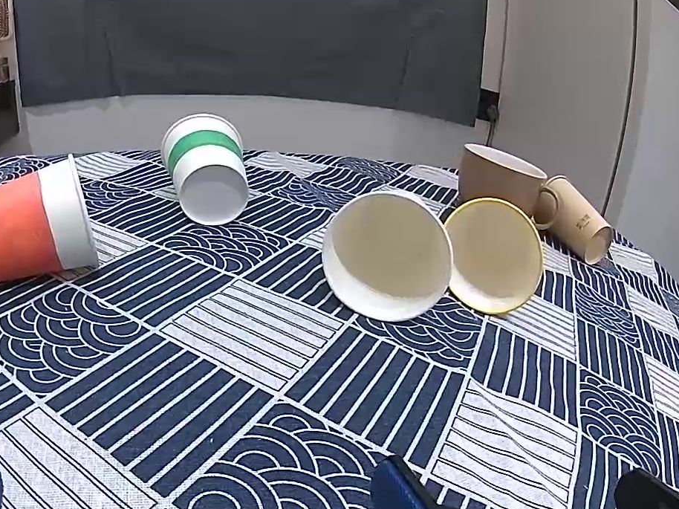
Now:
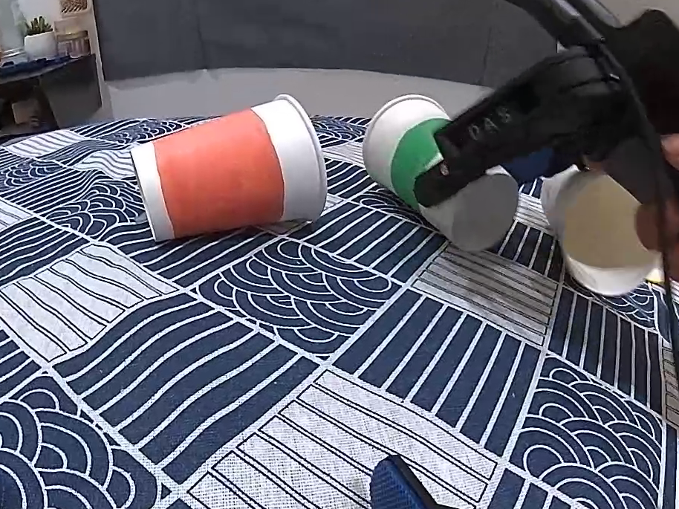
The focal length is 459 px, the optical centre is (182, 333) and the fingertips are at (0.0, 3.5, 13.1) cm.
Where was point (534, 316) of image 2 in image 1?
[287, 359]
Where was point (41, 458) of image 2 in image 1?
out of view
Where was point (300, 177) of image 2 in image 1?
[68, 234]
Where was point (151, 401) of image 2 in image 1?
out of view
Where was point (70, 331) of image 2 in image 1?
out of view
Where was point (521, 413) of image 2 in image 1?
[212, 458]
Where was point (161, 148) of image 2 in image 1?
out of view
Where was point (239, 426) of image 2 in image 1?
out of view
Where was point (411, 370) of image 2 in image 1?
[111, 411]
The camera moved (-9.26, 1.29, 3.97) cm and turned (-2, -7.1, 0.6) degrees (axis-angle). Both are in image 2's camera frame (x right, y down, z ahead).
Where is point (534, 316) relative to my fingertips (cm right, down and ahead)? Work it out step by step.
In image 1: (287, 359)
Lens distortion: too large to triangulate
Depth by eye ≈ 17.5 cm
Right of the camera ≈ 17.1 cm
Down from the camera ≈ -0.8 cm
Offset = (right, down, depth) - fingertips = (17.1, -0.8, 17.5) - (0.0, 3.5, 13.1) = (17.1, -4.3, 4.4) cm
If I closed now, would that point be between the fingertips? no
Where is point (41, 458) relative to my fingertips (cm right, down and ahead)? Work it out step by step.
In image 1: out of view, so can't triangulate
Depth by eye ≈ 14.0 cm
Right of the camera ≈ -4.6 cm
Down from the camera ≈ 4.1 cm
Offset = (right, down, depth) - fingertips = (-4.6, 4.1, 14.0) - (0.0, 3.5, 13.1) = (-4.6, 0.6, 0.9) cm
If I closed now, would that point be between the fingertips? maybe
